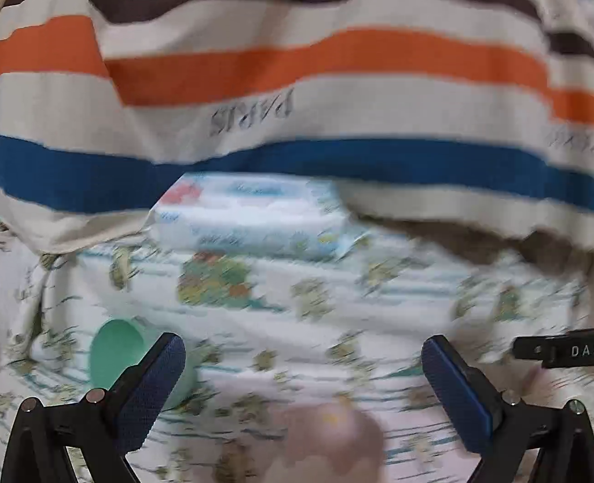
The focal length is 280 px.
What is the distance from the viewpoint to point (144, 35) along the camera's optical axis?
0.210 meters

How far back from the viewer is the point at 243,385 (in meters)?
0.285

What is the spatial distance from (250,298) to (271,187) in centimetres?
12.3

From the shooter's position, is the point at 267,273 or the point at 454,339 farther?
the point at 454,339

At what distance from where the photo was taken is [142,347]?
230 mm

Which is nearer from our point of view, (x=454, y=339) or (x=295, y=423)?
(x=295, y=423)

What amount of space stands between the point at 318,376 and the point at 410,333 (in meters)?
0.125

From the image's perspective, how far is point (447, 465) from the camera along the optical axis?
7.11 inches

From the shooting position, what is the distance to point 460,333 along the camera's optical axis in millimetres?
320

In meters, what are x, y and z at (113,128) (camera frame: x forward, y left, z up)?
(0.232, 0.193, 0.120)

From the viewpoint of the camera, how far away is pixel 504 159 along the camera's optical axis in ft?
0.857

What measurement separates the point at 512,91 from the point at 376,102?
0.184 metres

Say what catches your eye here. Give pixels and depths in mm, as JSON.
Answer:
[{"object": "green cup", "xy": [119, 360], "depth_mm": 221}, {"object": "pink-and-cream mug", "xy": [326, 460], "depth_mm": 130}, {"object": "striped fabric", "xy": [302, 85], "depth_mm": 295}]

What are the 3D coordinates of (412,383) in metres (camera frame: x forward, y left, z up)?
(0.312, -0.152, -0.185)

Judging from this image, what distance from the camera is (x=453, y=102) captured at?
0.273 meters

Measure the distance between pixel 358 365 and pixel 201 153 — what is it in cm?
33.0

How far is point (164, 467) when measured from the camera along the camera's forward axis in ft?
0.532

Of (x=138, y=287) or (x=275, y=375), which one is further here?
(x=275, y=375)
